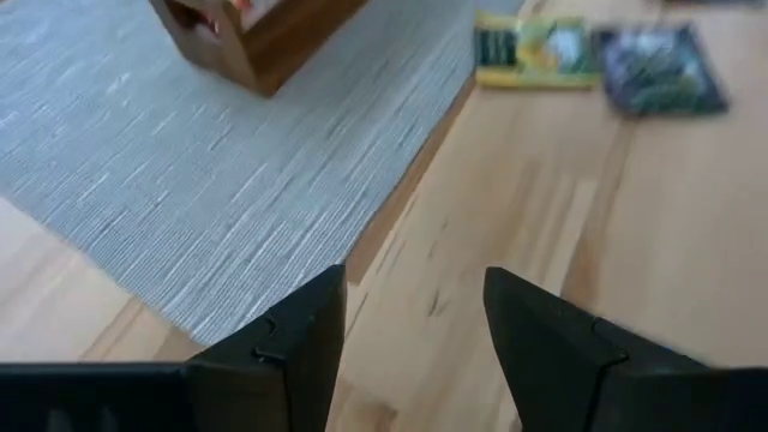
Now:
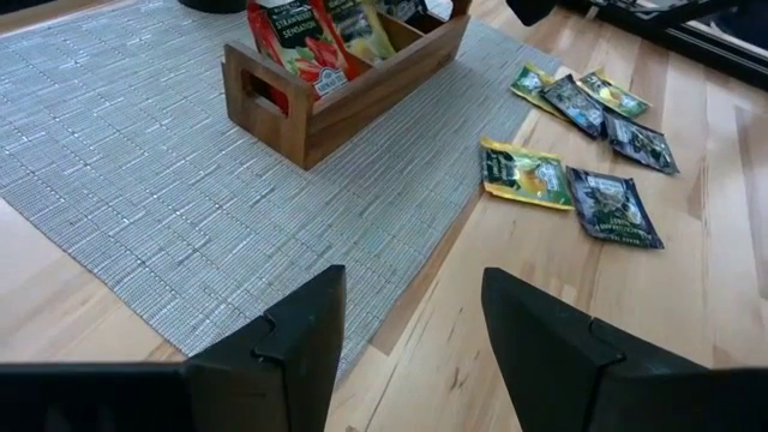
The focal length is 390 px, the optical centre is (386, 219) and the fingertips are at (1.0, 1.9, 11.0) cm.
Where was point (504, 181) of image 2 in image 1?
[502, 65]
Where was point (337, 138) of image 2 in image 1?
[299, 53]
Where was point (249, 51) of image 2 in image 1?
out of view
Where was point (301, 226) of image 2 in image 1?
[263, 160]
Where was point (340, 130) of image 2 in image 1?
[299, 42]
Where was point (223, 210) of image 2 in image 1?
[184, 158]
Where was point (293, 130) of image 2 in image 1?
[232, 52]
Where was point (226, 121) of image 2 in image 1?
[182, 63]
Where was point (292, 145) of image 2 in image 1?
[241, 72]
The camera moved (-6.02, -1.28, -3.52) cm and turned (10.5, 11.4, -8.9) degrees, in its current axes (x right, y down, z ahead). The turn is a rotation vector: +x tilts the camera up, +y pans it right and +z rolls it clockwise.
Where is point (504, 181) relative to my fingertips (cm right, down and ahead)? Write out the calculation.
Match in image 1: (502, 65)
Lens distortion: small
With the camera's turn undone = (502, 65) rotated by (-10.5, -11.4, 8.9) degrees = (433, 159)
Shift in x = 433 − 504 = -71 px
Pixels from centre = 433 − 386 = 47 px
Depth = (focal length × move right − pixels from centre × move ahead) / shift = (390 × (-6.02) − 47 × (-3.52)) / (-71) = (-2347.8 − (-165.44)) / (-71) = -2182.36 / (-71) = 30.7 cm
Right of the camera = (x − centre x) × depth / focal length = (504 − 386) × 30.7 / 390 = 9.3 cm
Down from the camera = (y − centre y) × depth / focal length = (181 − 219) × 30.7 / 390 = -3.0 cm
From the fingertips = (right, down, depth) − fingertips = (9.3, -3.0, 30.7) − (1.0, 1.9, 11.0) = (8.3, -4.9, 19.7) cm
Is that point where the fingertips would close? no
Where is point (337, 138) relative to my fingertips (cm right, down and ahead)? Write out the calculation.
Match in image 1: (299, 53)
Lens distortion: small
With the camera's turn undone = (299, 53) rotated by (-10.5, -11.4, 8.9) degrees = (243, 108)
Shift in x = 243 − 337 = -94 px
Pixels from centre = 243 − 386 = -143 px
Depth = (focal length × move right − pixels from centre × move ahead) / shift = (390 × (-6.02) − (-143) × (-3.52)) / (-94) = (-2347.8 − 503.36) / (-94) = -2851.16 / (-94) = 30.3 cm
Right of the camera = (x − centre x) × depth / focal length = (337 − 386) × 30.3 / 390 = -3.8 cm
Down from the camera = (y − centre y) × depth / focal length = (138 − 219) × 30.3 / 390 = -6.3 cm
From the fingertips = (right, down, depth) − fingertips = (-3.8, -6.3, 30.3) − (1.0, 1.9, 11.0) = (-4.8, -8.2, 19.3) cm
Is that point where the fingertips would close? no
